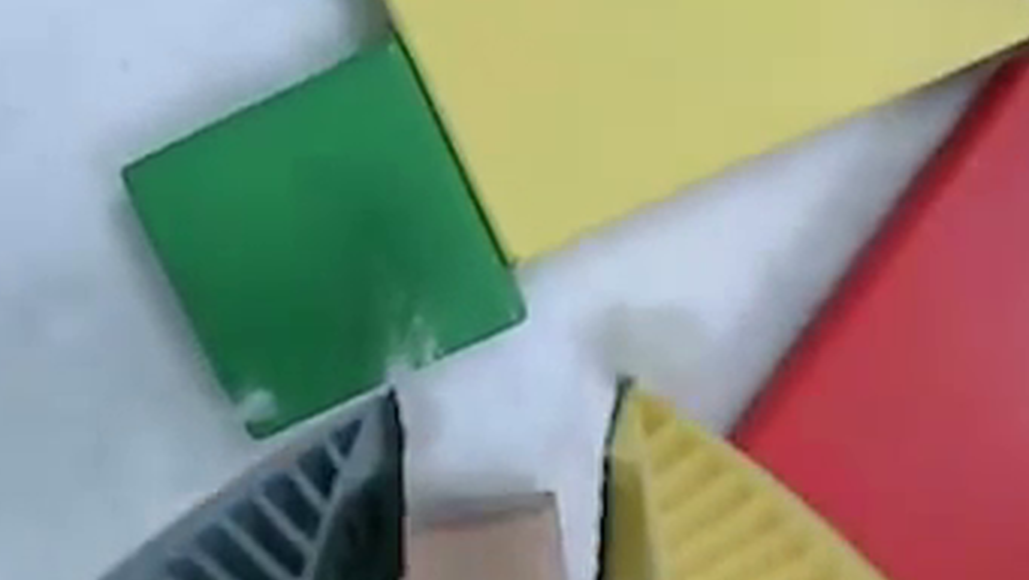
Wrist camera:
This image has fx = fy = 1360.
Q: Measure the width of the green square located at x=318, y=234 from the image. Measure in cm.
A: roughly 3.6 centimeters
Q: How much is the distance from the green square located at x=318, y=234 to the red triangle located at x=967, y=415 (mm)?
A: roughly 77 millimeters
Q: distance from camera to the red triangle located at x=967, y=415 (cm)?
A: roughly 15.6 centimeters
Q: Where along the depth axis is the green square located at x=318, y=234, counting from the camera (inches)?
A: roughly 6.2 inches
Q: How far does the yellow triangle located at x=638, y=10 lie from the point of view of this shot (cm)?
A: roughly 15.5 centimeters
